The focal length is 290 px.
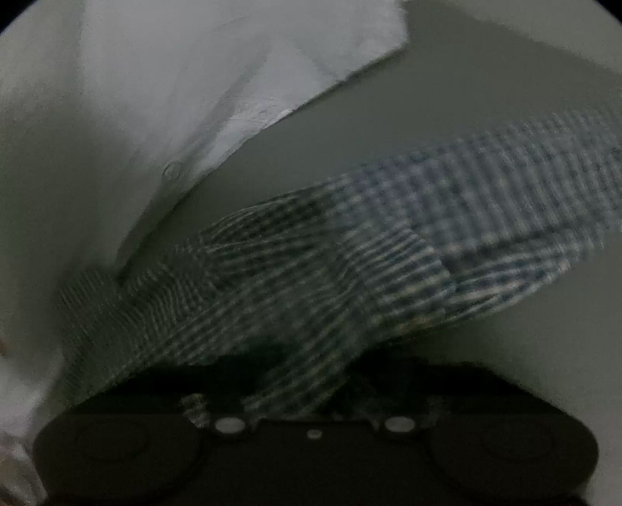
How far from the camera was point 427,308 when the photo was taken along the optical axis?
0.116m

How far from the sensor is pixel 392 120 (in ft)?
0.768

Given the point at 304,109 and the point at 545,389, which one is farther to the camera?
the point at 304,109

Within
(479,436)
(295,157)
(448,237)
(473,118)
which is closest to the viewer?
(479,436)

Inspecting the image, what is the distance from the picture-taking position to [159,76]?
25.9cm

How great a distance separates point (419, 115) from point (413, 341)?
206 mm

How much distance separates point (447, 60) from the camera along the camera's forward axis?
0.260m

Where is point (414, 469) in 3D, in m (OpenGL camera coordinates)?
(0.018, -0.036, -0.041)

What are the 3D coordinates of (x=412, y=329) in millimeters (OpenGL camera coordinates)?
(41, -26, -117)

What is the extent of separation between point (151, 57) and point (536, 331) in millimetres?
440

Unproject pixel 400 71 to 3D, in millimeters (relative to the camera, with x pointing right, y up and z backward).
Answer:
(102, 242, -283)

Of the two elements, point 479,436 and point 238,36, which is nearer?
point 479,436

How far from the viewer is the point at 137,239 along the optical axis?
0.320 metres

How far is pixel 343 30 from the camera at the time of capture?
1.031 ft

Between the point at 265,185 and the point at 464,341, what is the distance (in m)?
0.210

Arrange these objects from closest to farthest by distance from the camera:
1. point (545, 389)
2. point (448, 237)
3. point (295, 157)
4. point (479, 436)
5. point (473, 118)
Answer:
point (479, 436), point (545, 389), point (448, 237), point (473, 118), point (295, 157)

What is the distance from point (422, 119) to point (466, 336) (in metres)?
0.193

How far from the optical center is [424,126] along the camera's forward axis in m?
0.213

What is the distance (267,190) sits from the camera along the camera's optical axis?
9.82 inches

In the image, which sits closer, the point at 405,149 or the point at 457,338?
the point at 457,338

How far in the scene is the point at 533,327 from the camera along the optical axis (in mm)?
111

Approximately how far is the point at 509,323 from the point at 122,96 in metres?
0.431

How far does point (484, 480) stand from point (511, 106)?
0.277m
